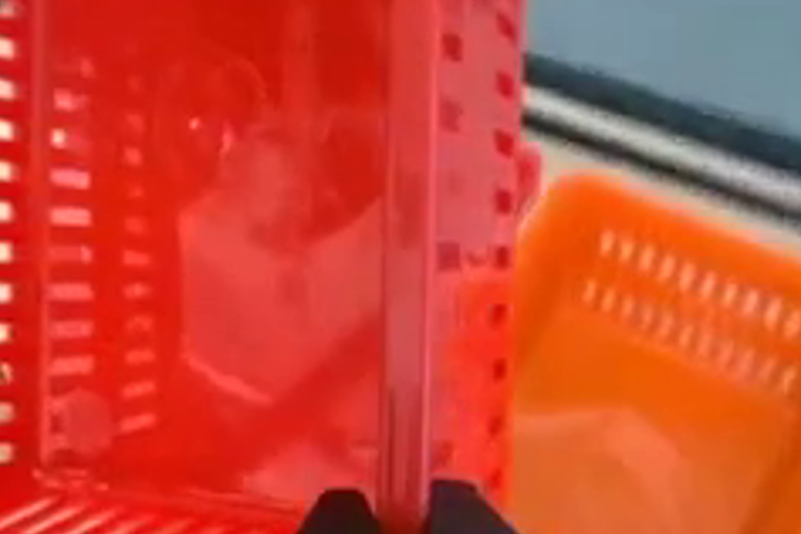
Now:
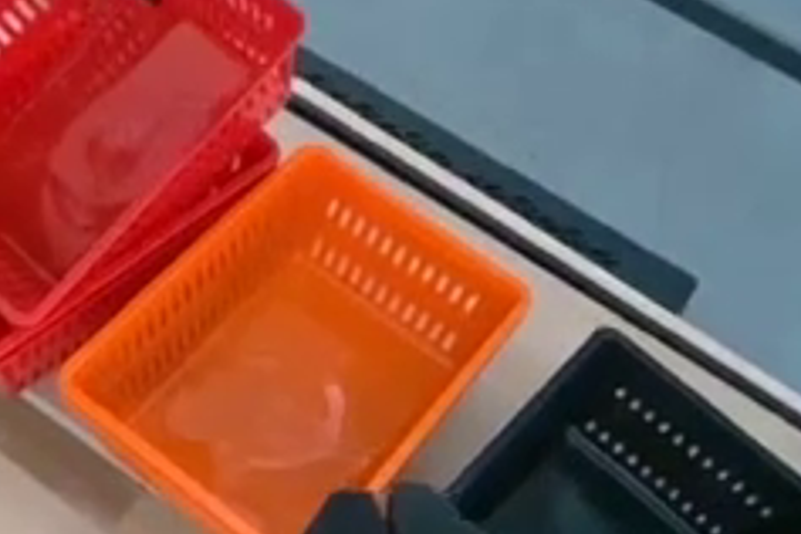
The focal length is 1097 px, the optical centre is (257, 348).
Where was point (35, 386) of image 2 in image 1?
hidden
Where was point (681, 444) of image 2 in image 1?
out of view
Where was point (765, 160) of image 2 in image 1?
out of view
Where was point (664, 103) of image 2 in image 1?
out of view
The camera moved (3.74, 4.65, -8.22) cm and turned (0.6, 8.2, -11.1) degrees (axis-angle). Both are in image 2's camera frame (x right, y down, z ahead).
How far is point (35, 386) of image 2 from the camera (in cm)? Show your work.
Same point in image 1: hidden, so can't triangulate
Estimated depth ≈ 44.9 cm
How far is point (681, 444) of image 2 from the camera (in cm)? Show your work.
Same point in image 1: out of view, so can't triangulate
Estimated depth ≈ 42.3 cm
